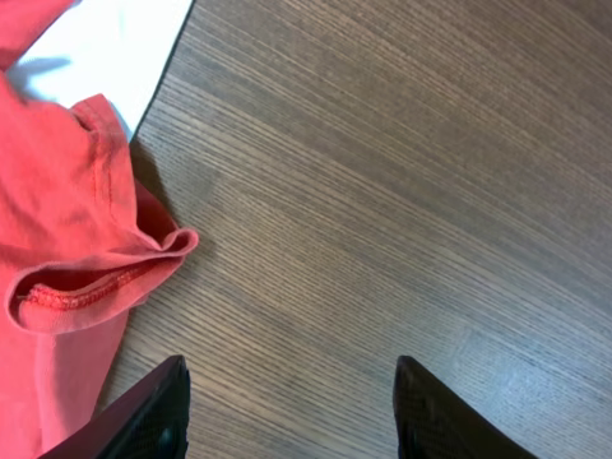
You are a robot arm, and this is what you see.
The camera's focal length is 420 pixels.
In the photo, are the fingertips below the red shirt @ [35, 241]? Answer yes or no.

Yes

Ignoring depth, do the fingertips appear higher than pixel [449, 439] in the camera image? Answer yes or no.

Yes

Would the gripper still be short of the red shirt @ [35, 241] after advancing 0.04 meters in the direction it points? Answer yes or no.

Yes

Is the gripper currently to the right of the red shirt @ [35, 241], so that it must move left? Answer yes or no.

Yes

